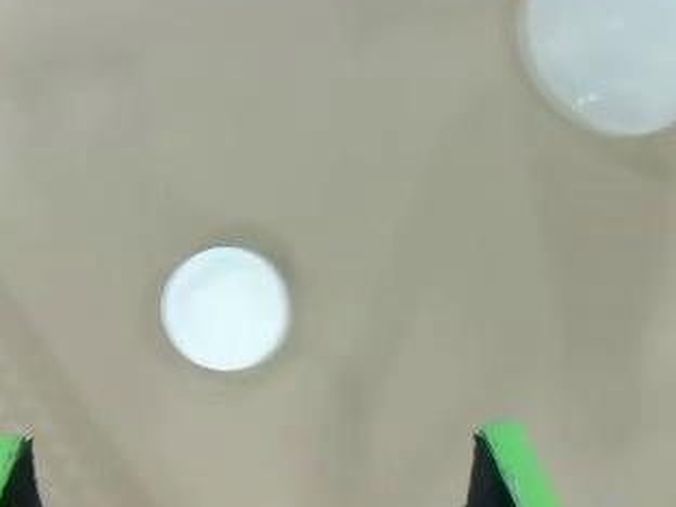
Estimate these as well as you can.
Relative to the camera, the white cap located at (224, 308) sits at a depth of 34.1 centimeters.
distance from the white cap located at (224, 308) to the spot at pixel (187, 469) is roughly 7.3 centimeters
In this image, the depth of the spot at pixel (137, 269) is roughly 34.5 centimeters.
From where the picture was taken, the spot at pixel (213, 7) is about 37.3 centimeters away.
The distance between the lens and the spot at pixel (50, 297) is 33.6 centimeters.
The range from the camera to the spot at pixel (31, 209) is 34.1 centimeters.
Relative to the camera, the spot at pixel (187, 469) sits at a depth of 33.3 centimeters.
